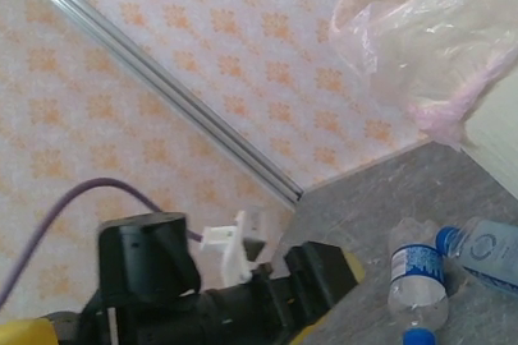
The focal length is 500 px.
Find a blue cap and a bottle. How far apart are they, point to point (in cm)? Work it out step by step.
Blue cap: at (418, 340), depth ≈ 47.6 cm
Bottle: at (418, 302), depth ≈ 50.4 cm
Difference across the image ≈ 2.9 cm
Depth difference = 50.4 − 47.6 = 2.8 cm
Straight-line distance = √(difference across the image² + depth difference²) = √(2.9² + 2.8²) = 4.0 cm
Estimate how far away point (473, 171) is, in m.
0.645
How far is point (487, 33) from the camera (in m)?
0.268
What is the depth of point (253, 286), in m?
0.425
